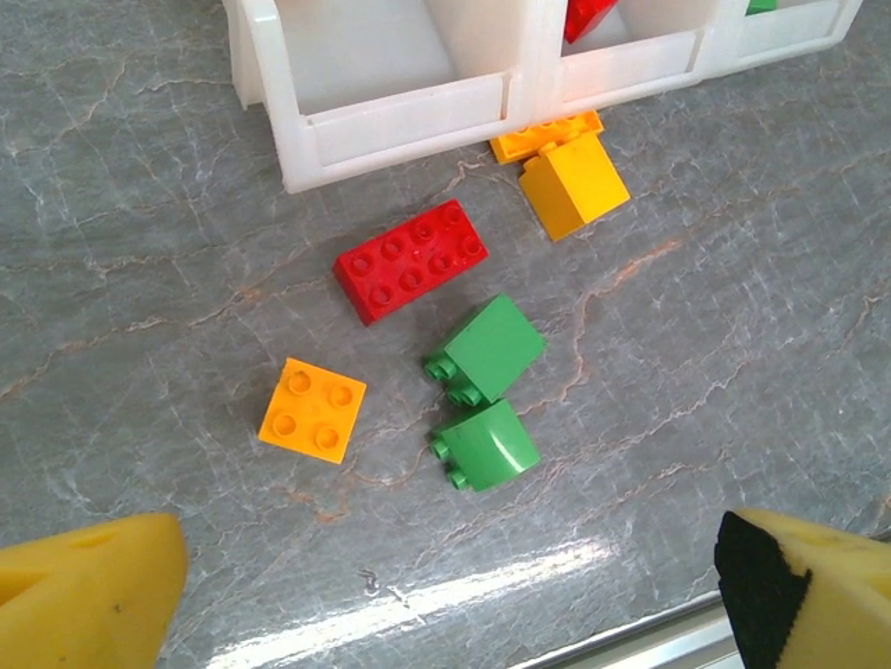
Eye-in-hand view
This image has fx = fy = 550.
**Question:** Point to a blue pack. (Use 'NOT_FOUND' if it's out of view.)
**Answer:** NOT_FOUND

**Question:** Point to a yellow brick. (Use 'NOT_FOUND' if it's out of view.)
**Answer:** <572, 184>

